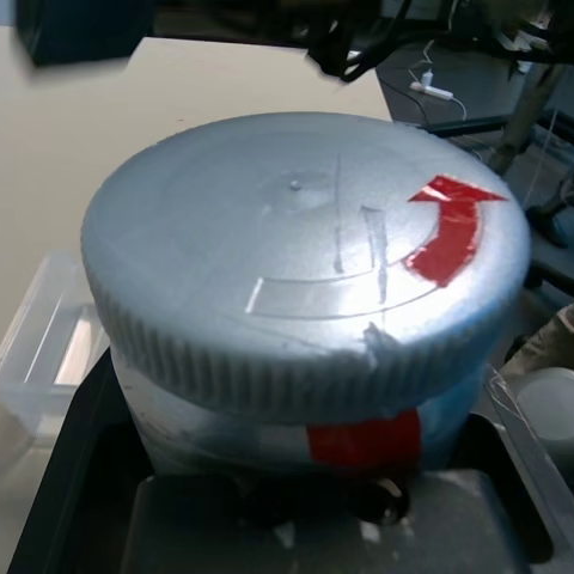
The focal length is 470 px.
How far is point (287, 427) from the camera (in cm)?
6.0
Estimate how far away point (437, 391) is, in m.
0.061
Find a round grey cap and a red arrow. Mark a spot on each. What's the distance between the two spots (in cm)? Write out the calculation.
Round grey cap: pixel (294, 268), depth ~ 6.2 cm
Red arrow: pixel (438, 260), depth ~ 6.1 cm
Difference across the image ~ 1.9 cm
Depth difference = 6.2 - 6.1 = 0.1 cm
Total distance = sqrt(difference across the image**2 + depth difference**2) = sqrt(1.9**2 + 0.1**2) = 1.9 cm
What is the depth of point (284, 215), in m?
0.069
